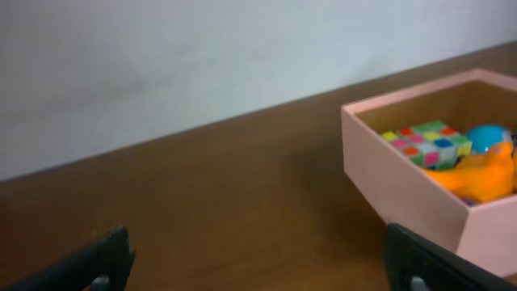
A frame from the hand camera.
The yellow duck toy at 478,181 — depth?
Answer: 20.3 cm.
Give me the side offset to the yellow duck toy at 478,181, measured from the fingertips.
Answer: 17.2 cm right.
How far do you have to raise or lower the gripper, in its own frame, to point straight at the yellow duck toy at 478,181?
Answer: 4.2 cm down.
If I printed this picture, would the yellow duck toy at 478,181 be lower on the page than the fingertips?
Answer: No.
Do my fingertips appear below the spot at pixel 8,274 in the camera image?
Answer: No.
